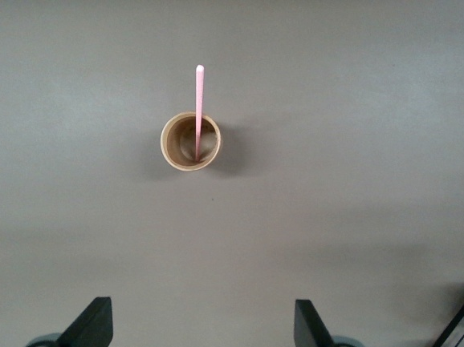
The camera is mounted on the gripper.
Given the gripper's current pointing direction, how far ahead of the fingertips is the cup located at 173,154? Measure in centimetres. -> About 31.4cm.
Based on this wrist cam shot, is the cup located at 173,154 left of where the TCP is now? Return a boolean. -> True
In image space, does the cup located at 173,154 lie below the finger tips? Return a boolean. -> False.
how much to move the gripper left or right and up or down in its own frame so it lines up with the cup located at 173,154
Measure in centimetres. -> Left 6.6cm and up 8.3cm.
